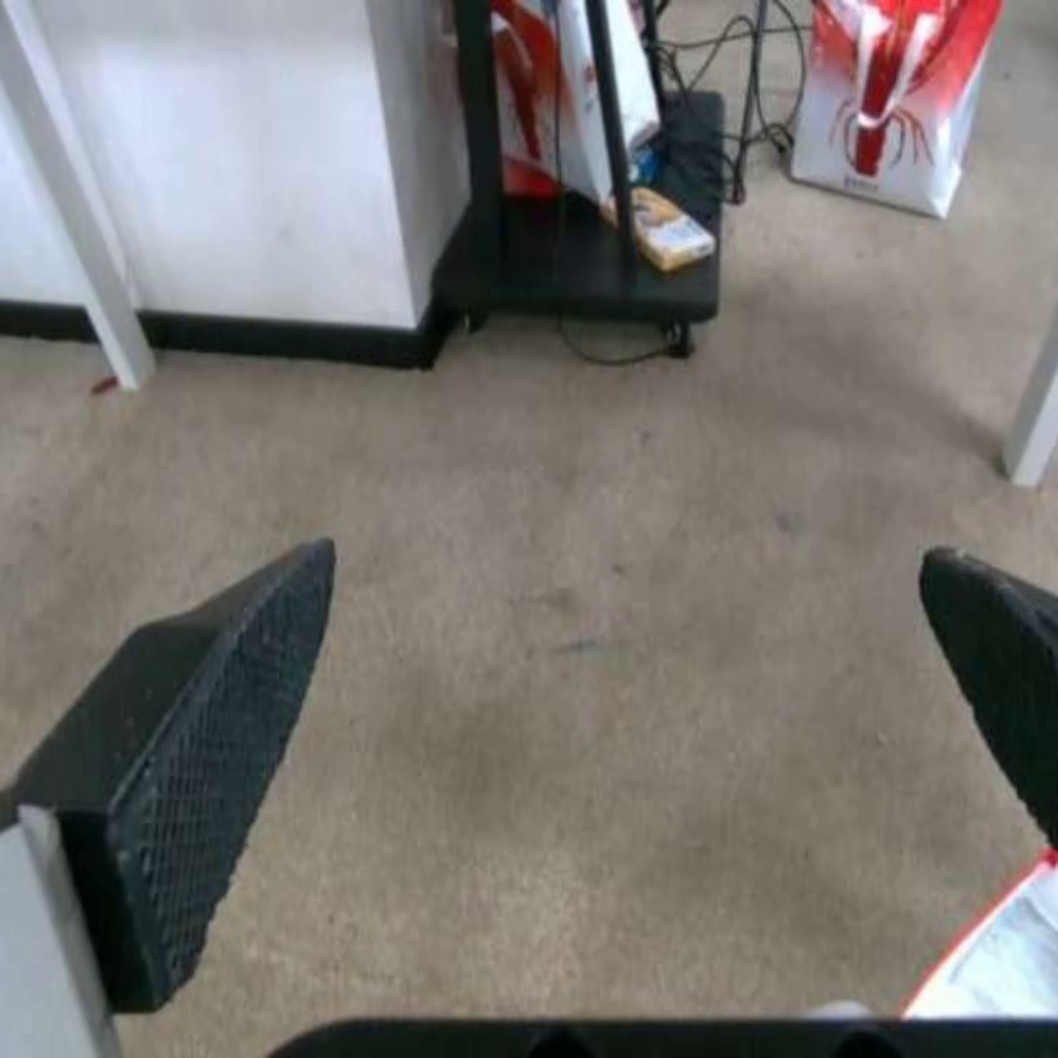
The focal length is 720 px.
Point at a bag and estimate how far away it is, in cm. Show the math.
Location: (897, 63)
Edge pixels: (810, 72), (973, 109)
Size in pixels = √((973 - 810)² + (109 - 72)²) = 167 px
Real size ≈ 27.3 cm
Depth = focal length × real size / size in pixels = 720 × 27.3 / 167 = 117.7 cm
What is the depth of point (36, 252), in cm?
104.7
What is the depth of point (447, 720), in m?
0.68
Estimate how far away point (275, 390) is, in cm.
101.1
